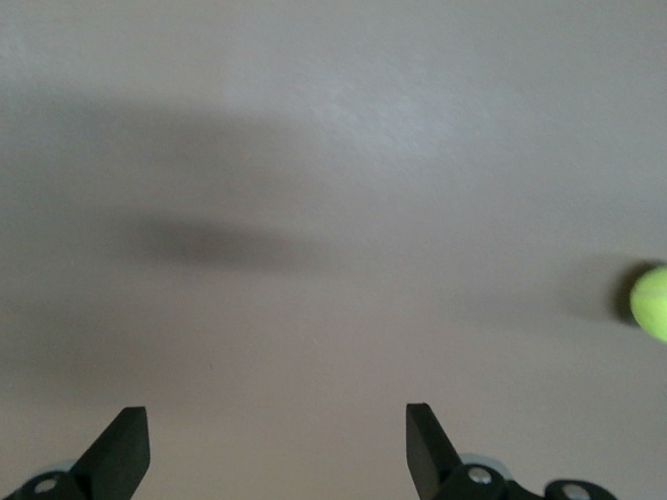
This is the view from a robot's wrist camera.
[request] What is the separation between the fingertips and the ball located at <648, 297> in inches? Format: JSON
[reply] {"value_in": 14.0}
